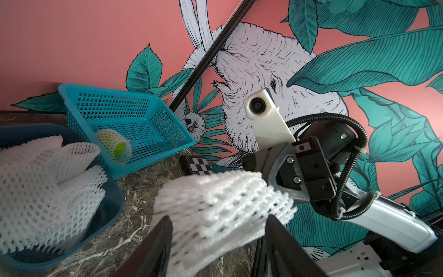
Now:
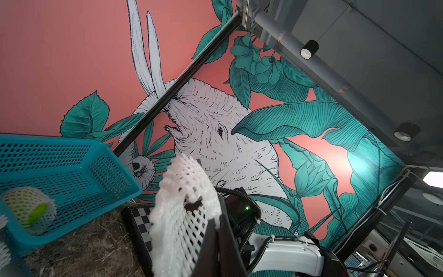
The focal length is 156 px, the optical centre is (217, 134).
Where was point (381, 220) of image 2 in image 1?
out of view
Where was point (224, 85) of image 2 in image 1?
[281, 24]
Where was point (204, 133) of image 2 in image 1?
[254, 87]
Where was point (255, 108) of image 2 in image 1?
[323, 50]
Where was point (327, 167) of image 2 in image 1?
[428, 126]
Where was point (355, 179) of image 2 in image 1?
out of view
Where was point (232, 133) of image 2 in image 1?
[288, 86]
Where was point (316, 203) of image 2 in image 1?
[398, 171]
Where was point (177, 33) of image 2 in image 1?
out of view
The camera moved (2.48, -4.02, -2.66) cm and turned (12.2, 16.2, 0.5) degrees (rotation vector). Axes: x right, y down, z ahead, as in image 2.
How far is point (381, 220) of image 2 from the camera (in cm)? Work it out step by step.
In image 1: out of view, so can't triangulate
Depth ~ 65.2 cm
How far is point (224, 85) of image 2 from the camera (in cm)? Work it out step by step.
In image 1: (281, 24)
Lens distortion: small, but non-square pixels can throw off triangulation
Depth ~ 79.2 cm
